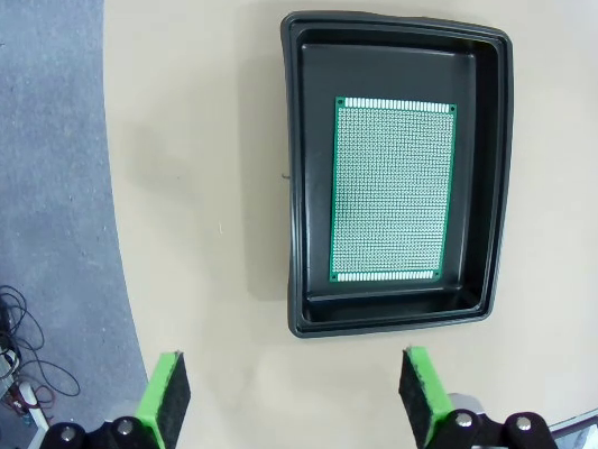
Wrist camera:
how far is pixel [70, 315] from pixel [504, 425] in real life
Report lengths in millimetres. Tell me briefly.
Pixel [504, 425] and pixel [70, 315] sit about 1387 mm from each other.
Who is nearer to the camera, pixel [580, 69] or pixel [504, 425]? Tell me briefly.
Of pixel [504, 425] and pixel [580, 69], the one nearer the lens is pixel [504, 425].
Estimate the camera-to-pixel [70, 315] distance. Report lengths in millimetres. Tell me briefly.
From where the picture was taken, pixel [70, 315] is about 1180 mm away.
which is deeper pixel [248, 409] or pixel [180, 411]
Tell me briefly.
Seen from the camera, of pixel [248, 409] and pixel [180, 411] the further one is pixel [248, 409].
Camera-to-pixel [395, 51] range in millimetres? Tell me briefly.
Seen from the camera, pixel [395, 51] lies at a depth of 228 mm.
